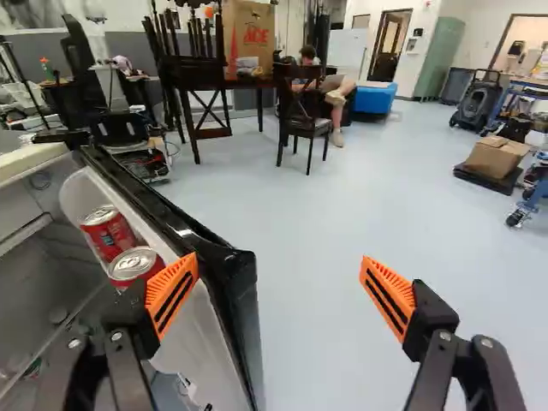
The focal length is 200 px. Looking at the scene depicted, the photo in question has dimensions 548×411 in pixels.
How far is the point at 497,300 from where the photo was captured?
1042 mm

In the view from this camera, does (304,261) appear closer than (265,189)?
Yes

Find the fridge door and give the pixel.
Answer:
(233, 270)

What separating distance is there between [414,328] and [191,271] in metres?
0.154

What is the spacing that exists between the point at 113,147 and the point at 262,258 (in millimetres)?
1350

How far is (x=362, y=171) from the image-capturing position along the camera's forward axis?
219.3 cm

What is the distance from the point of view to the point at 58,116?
174.4cm

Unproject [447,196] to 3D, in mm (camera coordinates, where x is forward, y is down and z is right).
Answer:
(1862, -173, 1506)

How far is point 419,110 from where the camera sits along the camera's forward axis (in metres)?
5.254

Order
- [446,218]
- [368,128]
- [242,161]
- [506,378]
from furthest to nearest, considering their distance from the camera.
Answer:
[368,128] → [242,161] → [446,218] → [506,378]

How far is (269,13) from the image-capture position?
211.5 cm

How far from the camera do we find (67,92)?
1897 mm

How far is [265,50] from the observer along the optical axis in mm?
2231

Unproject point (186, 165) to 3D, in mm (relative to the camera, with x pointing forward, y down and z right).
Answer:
(2115, -517, -1014)

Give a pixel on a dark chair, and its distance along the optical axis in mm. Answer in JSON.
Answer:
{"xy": [310, 128], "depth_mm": 1847}

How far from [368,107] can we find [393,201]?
111.10 inches

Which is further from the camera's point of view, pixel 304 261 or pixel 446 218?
pixel 446 218

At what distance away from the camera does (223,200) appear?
163.2 centimetres

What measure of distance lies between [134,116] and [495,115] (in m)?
5.450
